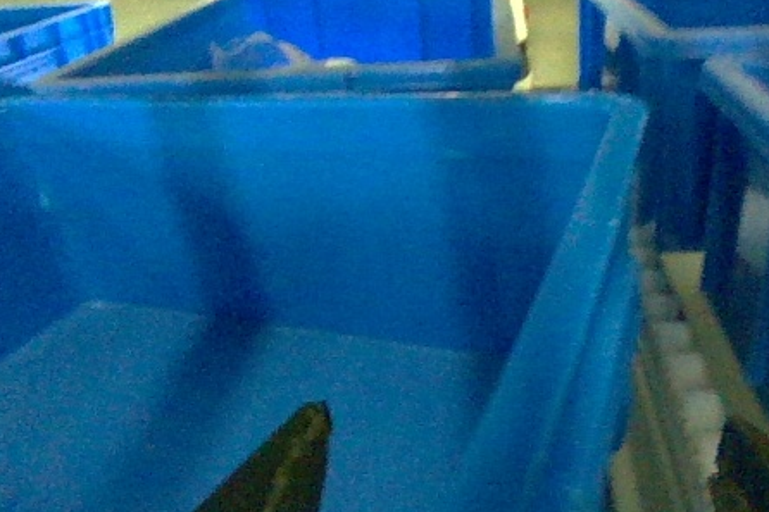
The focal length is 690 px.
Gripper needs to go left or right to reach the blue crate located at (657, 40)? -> right
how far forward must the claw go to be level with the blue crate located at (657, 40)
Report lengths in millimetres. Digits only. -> 423
